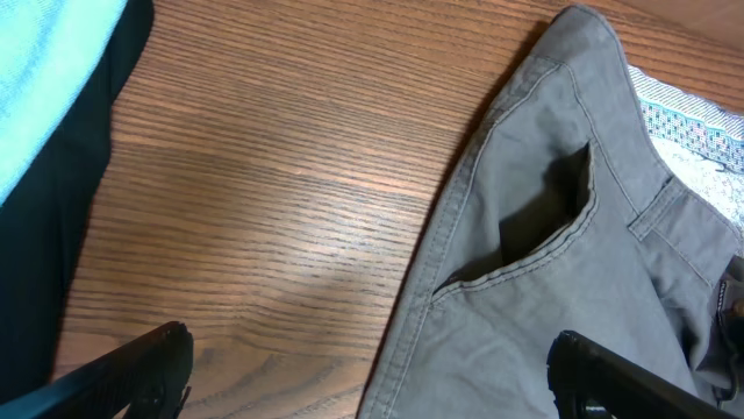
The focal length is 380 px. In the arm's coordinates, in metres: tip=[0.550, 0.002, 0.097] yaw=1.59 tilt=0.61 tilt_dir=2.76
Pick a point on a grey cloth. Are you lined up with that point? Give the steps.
Grey cloth: at (574, 243)
Going straight down, the gripper lands at: (317, 295)
Gap right in the picture ≈ 0.149 m
Gap up in the picture ≈ 0.029 m
Picture right, in the arm's axes = (cos(yaw), sin(yaw)) = (cos(1.59), sin(1.59)) = (-0.019, 1.000)
Picture up, in the arm's axes = (-sin(yaw), cos(yaw)) = (-1.000, -0.019)
Move = gap right · picture right + gap up · picture up = 0.149 · (-0.019, 1.000) + 0.029 · (-1.000, -0.019) = (-0.032, 0.148) m
New position = tip + move = (0.550, 0.002) + (-0.032, 0.148) = (0.518, 0.150) m
Length of the move = √((-0.032)² + 0.148²) = 0.151 m
Lined up (within 0.02 m)? 0.151 ≥ 0.02, so no
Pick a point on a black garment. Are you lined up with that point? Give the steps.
Black garment: at (48, 203)
Going straight down, the gripper lands at: (317, 295)
Gap right in the picture ≈ -0.113 m
Gap up in the picture ≈ 0.041 m
Picture right, in the arm's axes = (cos(yaw), sin(yaw)) = (cos(1.59), sin(1.59)) = (-0.019, 1.000)
Picture up, in the arm's axes = (-sin(yaw), cos(yaw)) = (-1.000, -0.019)
Move = gap right · picture right + gap up · picture up = -0.113 · (-0.019, 1.000) + 0.041 · (-1.000, -0.019) = (-0.039, -0.114) m
New position = tip + move = (0.550, 0.002) + (-0.039, -0.114) = (0.511, -0.112) m
Length of the move = √((-0.039)² + (-0.114)²) = 0.120 m
Lined up (within 0.02 m)? 0.120 ≥ 0.02, so no
